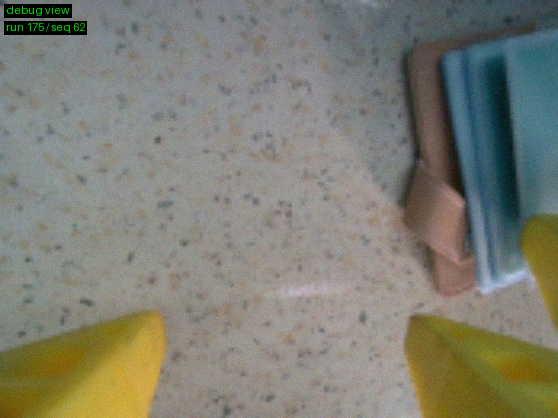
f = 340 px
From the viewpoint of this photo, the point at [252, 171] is 115 millimetres away.
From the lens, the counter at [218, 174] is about 111 millimetres away.
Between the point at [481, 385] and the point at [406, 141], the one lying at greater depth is the point at [406, 141].
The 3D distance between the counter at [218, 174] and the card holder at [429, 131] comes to 82 millimetres.
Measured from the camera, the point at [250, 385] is 126 millimetres away.
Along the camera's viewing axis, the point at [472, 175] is 129 millimetres out.
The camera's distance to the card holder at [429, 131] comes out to 129 millimetres.
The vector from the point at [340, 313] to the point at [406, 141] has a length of 73 millimetres.
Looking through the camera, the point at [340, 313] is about 135 millimetres away.
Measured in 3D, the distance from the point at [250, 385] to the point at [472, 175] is 116 millimetres.
